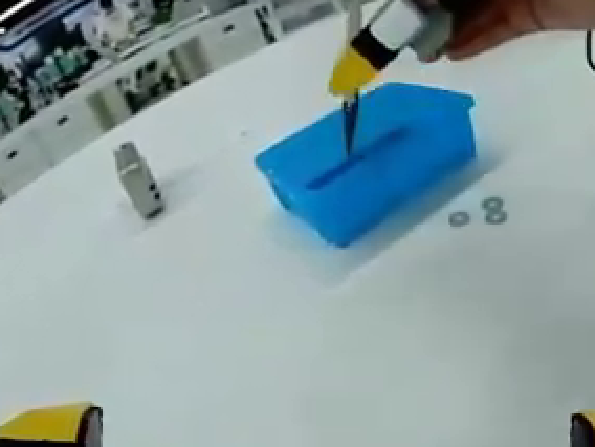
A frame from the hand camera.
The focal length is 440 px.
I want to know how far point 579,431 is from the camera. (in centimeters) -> about 8.7 centimeters
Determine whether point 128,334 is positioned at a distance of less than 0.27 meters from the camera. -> nope
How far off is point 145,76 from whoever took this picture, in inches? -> about 164.9 inches
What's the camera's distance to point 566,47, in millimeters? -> about 475 millimeters
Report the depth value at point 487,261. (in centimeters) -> about 26.3 centimeters
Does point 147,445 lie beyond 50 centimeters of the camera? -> nope
